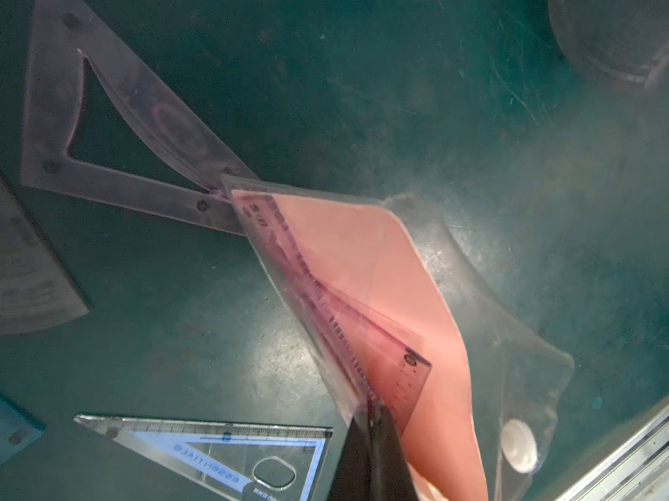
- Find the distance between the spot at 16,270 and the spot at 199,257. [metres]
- Approximately 0.060 metres.
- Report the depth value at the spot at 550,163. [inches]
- About 6.2 inches.
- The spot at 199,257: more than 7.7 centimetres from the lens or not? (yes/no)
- Yes
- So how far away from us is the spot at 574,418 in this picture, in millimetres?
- I'd estimate 212 millimetres.
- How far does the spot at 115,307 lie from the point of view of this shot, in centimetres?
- It's about 13.8 centimetres away.
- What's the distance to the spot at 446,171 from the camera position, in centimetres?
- The spot at 446,171 sits about 14.8 centimetres away.
